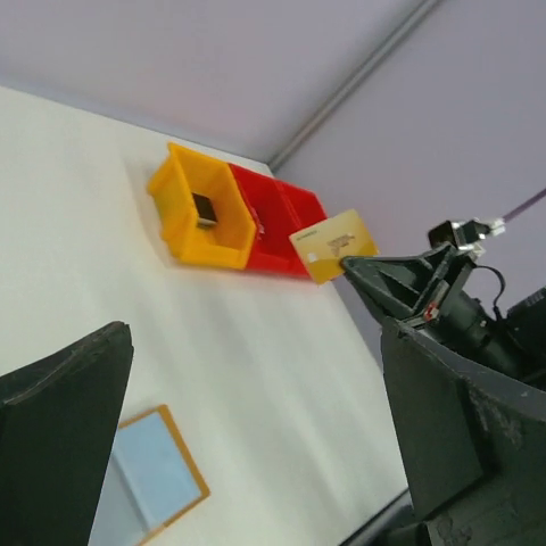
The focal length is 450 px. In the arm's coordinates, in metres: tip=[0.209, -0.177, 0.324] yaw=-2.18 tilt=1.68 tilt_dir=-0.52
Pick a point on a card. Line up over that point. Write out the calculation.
Card: at (340, 236)
Spot straight below the gripper: left of the picture
Gap right in the picture ≈ 0.159 m
Gap up in the picture ≈ 0.250 m
Picture right, in the arm's axes = (cos(yaw), sin(yaw)) = (cos(-2.18), sin(-2.18)) = (-0.572, -0.820)
Picture up, in the arm's axes = (-sin(yaw), cos(yaw)) = (0.820, -0.572)
Move = gap right * picture right + gap up * picture up = 0.159 * (-0.572, -0.820) + 0.250 * (0.820, -0.572) = (0.114, -0.273) m
New position = tip + move = (0.209, -0.177) + (0.114, -0.273) = (0.323, -0.450) m
Distance to move = sqrt(0.114^2 + (-0.273)^2) = 0.296 m
Lined up before moving (within 0.02 m)? 0.296 >= 0.02, so no
